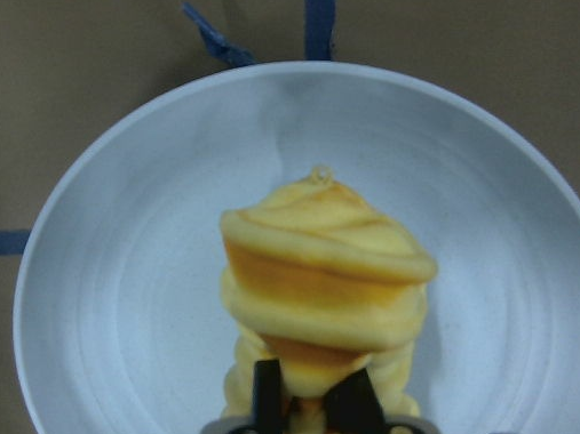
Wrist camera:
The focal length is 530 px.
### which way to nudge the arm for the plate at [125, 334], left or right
left

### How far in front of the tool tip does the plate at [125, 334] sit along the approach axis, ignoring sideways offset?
~1.8 in

